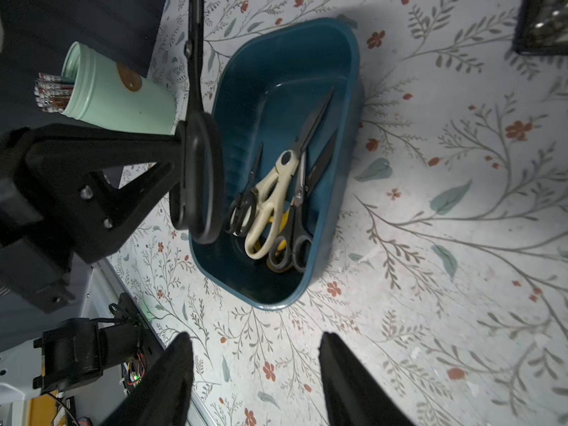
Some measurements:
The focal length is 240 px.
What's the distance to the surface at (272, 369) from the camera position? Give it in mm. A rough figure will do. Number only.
277
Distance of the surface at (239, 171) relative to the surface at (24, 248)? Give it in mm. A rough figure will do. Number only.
240
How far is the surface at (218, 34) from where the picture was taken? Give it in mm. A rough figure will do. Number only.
387
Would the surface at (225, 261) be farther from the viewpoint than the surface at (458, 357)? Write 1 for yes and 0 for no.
1
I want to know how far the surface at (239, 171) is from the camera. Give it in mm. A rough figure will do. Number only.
315
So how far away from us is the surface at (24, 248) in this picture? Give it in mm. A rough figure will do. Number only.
89
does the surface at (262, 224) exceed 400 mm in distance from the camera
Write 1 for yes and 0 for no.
0
